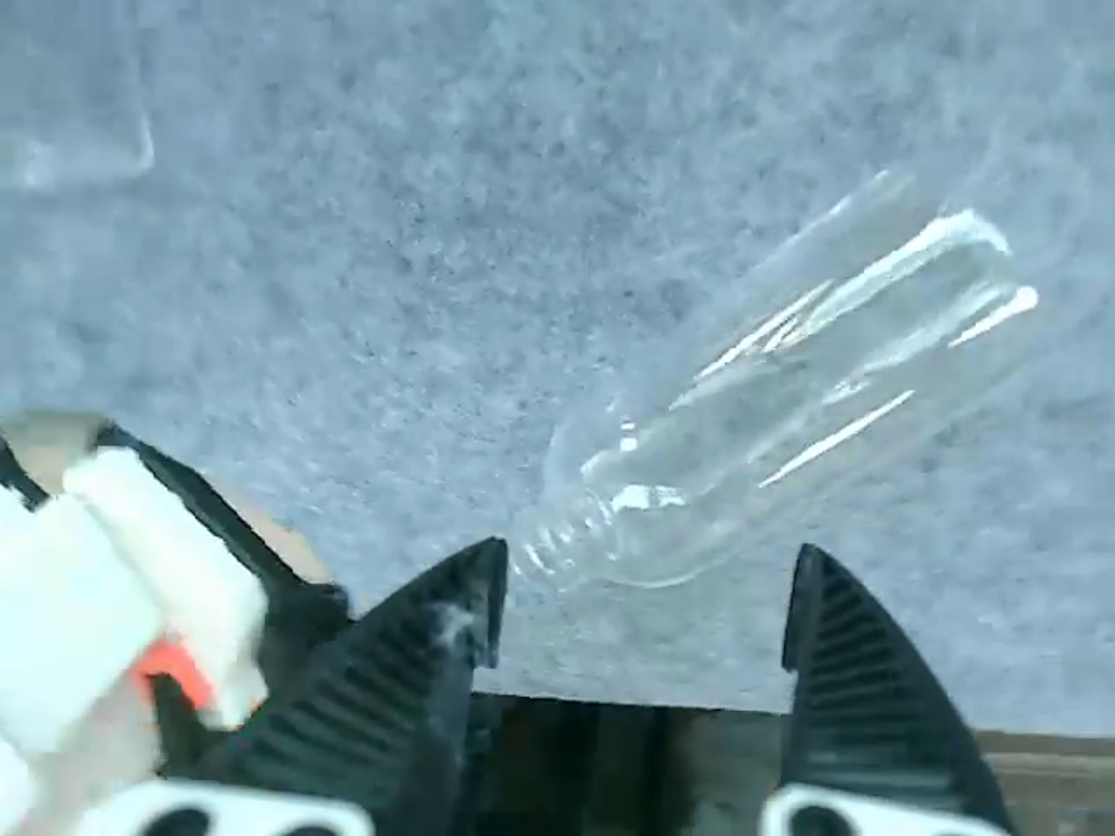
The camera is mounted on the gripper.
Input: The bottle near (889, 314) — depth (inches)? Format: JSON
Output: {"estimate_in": 6.2}
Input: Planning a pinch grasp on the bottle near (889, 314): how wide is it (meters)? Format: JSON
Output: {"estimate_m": 0.051}
